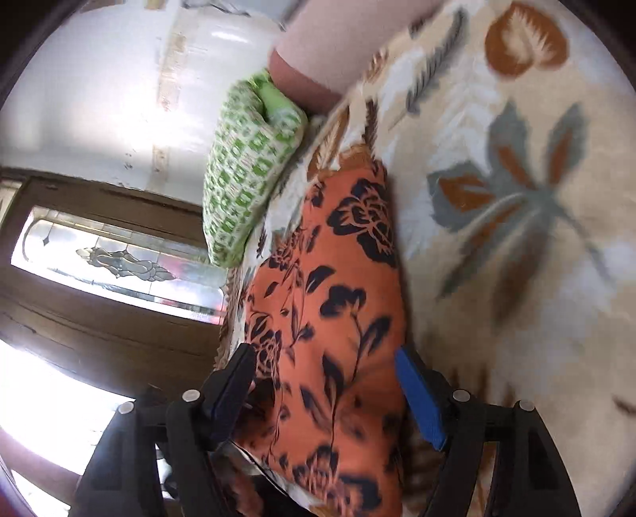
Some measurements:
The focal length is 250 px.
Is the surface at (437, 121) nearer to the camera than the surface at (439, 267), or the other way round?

the surface at (439, 267)

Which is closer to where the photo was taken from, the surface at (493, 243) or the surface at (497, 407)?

the surface at (497, 407)

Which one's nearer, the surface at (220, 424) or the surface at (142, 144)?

the surface at (220, 424)

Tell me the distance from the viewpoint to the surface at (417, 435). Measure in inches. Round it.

5 inches

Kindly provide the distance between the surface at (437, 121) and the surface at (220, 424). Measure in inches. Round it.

10 inches

